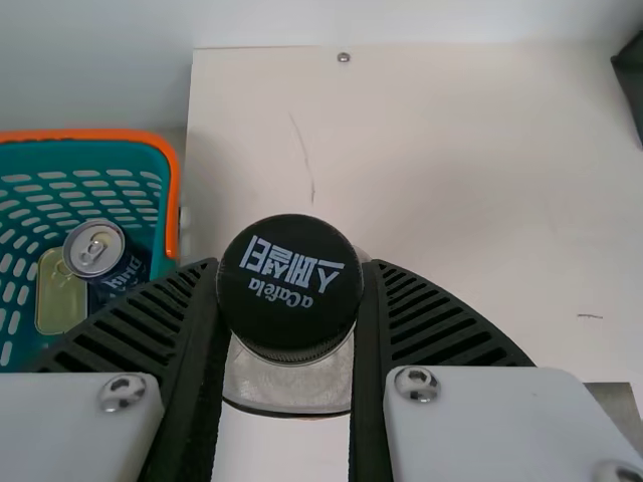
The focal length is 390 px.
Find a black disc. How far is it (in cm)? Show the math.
Pixel: (288, 276)
Opposite edges: (289, 215), (289, 362)
Size in pixels = 362 - 215 = 147 px
True size: about 4.0 cm
Depth = focal length * true size / size in pixels = 390 * 4.0 / 147 = 10.6 cm
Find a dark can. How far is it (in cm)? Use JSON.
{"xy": [98, 253], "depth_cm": 34.3}
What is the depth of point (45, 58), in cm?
44.1
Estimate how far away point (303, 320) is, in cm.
10.0
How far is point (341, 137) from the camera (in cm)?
41.0
